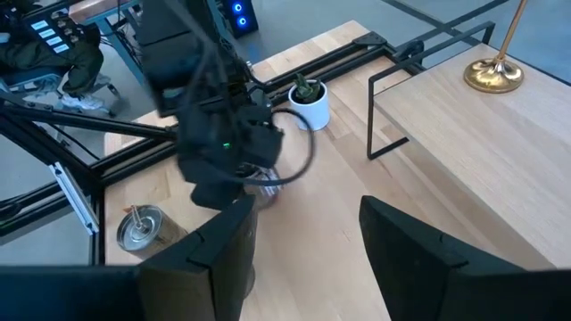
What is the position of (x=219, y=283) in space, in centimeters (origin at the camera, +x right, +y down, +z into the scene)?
(-1.4, 2.8, 6.4)

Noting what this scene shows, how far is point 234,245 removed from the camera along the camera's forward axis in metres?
0.074

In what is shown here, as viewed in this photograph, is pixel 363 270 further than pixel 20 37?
No

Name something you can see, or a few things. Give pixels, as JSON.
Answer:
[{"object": "silver holder", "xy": [268, 189]}]

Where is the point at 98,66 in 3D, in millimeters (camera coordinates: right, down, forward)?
(-1268, -626, 1952)

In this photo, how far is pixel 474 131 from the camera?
13.51 inches

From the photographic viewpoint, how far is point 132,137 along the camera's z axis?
0.697 m

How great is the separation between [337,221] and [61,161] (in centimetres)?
52.9

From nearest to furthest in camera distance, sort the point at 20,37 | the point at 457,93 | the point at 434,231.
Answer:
the point at 434,231
the point at 457,93
the point at 20,37

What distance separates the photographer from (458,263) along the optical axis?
0.059 metres

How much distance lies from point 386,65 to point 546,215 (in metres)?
0.482

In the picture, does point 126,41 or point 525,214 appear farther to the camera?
point 126,41

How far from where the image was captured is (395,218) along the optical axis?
8.3 centimetres

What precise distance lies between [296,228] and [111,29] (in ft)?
5.350

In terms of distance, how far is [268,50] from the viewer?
94.40 inches

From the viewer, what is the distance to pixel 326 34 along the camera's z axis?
80.0 cm

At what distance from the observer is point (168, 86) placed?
12.38 inches
